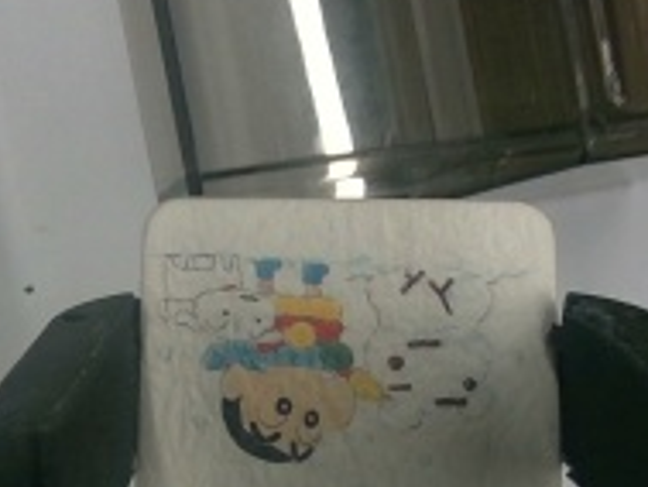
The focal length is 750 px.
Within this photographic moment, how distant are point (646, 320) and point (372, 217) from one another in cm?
3.3

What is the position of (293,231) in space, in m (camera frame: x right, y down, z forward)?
(-0.004, -0.001, 0.090)

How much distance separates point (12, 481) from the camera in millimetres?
61

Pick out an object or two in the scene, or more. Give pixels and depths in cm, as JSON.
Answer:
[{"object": "square white tile", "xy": [344, 409], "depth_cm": 8.6}]

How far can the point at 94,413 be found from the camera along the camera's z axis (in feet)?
0.235

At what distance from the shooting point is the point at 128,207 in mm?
212

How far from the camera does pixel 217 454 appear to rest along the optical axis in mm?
85

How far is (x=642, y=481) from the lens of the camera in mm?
75

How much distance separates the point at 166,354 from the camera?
8.7 centimetres

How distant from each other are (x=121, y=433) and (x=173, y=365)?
0.010m

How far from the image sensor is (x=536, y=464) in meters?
0.087

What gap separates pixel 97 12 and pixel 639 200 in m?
0.211

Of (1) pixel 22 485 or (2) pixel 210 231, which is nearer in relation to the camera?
(1) pixel 22 485

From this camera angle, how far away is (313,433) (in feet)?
0.280

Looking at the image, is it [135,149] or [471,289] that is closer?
[471,289]

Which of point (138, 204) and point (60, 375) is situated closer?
point (60, 375)

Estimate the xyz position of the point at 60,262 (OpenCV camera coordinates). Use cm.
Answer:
(-7.3, 0.5, 20.2)
